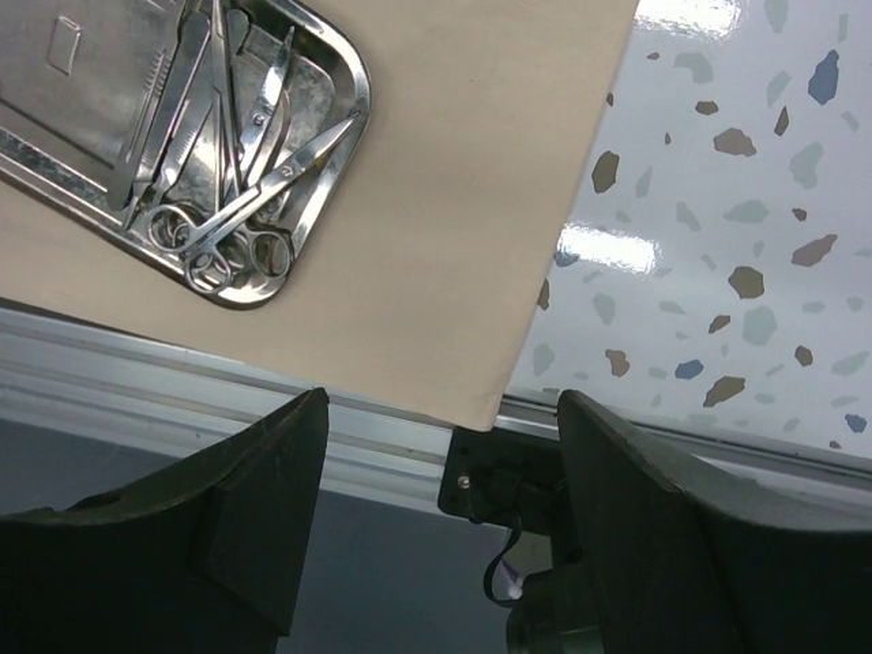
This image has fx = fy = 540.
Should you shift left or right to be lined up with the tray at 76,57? left
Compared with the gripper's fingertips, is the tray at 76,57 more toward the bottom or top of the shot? top
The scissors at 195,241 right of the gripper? no
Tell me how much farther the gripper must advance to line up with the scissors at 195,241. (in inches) 5.8 inches
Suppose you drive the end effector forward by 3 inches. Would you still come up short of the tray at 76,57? yes
